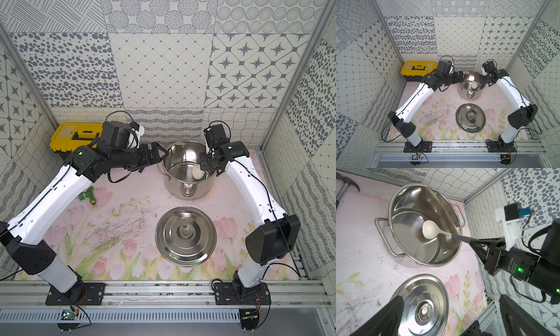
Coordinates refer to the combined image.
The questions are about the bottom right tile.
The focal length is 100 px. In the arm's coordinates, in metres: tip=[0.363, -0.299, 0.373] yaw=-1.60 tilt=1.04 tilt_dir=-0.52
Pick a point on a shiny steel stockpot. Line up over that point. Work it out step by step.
Shiny steel stockpot: pixel (408, 263)
Going straight down, the gripper lands at: (388, 291)
Error right in the picture ≈ 0.052 m
Error up in the picture ≈ 0.097 m
Picture right, in the arm's axes = (cos(yaw), sin(yaw)) = (cos(-1.60), sin(-1.60)) = (-0.029, -1.000)
Picture up, in the arm's axes = (-sin(yaw), cos(yaw)) = (1.000, -0.029)
Move = error right * picture right + error up * picture up = 0.052 * (-0.029, -1.000) + 0.097 * (1.000, -0.029) = (0.095, -0.055) m
Goal = tip + move = (0.363, -0.299) + (0.095, -0.055) = (0.458, -0.354) m
Distance to move = sqrt(0.095^2 + (-0.055)^2) = 0.110 m
Already lined up (within 0.02 m)? 0.110 >= 0.02, so no
